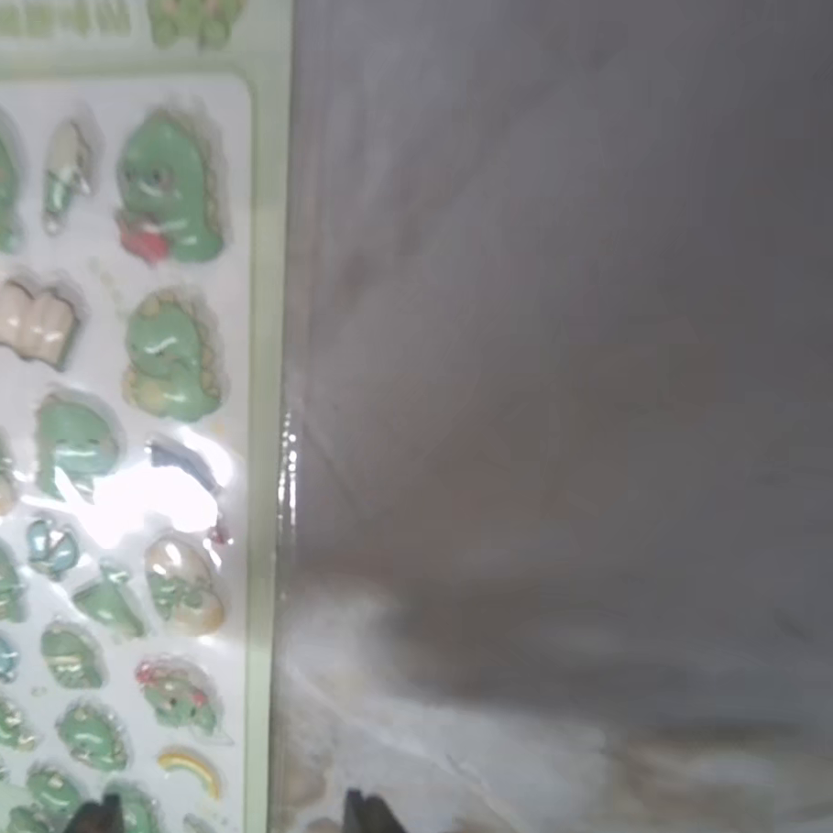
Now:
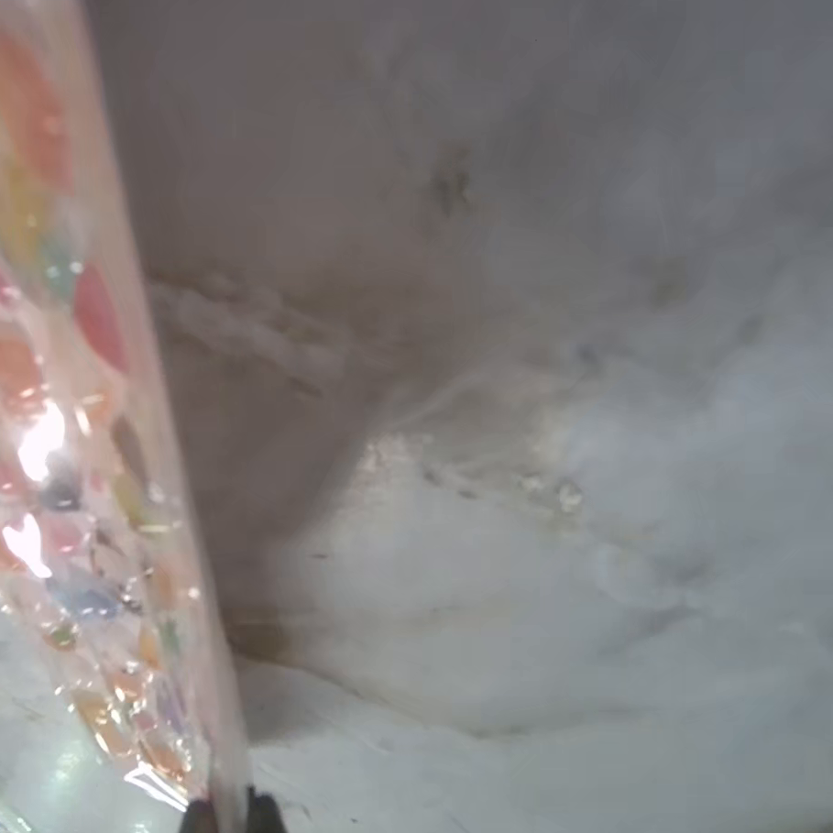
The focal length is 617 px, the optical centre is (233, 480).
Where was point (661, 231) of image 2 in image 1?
out of view
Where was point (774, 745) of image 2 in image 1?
out of view
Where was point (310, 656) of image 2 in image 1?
out of view
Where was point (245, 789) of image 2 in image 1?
moved
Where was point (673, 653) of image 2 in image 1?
out of view
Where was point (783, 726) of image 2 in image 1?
out of view
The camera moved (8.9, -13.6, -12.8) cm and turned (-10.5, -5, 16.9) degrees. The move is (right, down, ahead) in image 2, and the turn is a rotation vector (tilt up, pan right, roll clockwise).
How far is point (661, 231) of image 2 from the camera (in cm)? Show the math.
Same point in image 1: out of view, so can't triangulate
Depth by eye ~ 6.5 cm
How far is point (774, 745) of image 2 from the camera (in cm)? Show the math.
Same point in image 1: out of view, so can't triangulate
Depth by eye ~ 11.1 cm
